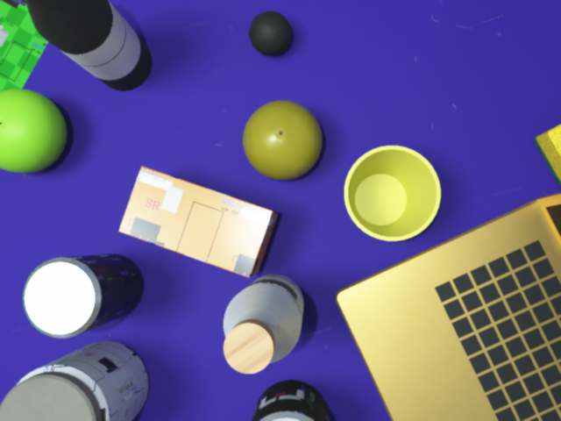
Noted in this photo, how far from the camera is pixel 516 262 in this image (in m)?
0.536

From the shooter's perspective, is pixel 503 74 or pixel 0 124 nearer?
pixel 0 124

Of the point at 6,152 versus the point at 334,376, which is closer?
the point at 6,152

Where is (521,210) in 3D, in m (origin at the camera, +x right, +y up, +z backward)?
(0.237, 0.000, -0.540)

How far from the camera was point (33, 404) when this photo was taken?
0.433 meters

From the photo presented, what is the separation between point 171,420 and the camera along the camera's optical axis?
56.0 cm

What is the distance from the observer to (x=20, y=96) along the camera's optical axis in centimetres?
51.8

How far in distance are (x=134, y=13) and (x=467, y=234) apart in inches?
16.29

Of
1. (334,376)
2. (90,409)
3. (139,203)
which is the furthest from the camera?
(334,376)

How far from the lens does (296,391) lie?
0.510 m

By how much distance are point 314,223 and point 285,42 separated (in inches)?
7.18

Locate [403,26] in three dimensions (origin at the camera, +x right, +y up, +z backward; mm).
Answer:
(127, 190, -568)

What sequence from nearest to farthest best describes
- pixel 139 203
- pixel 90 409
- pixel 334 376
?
pixel 90 409 → pixel 139 203 → pixel 334 376

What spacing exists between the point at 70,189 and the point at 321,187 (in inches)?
10.35

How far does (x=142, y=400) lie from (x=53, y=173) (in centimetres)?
25.2

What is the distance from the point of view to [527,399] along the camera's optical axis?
529 mm

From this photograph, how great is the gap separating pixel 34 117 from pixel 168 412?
31.9 cm

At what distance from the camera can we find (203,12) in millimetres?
580

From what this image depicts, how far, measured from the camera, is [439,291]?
53.9 cm

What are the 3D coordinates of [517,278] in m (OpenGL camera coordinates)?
(0.231, -0.066, -0.536)

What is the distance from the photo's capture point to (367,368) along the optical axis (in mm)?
542

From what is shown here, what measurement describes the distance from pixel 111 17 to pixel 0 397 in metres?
0.401

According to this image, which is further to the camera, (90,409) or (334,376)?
(334,376)
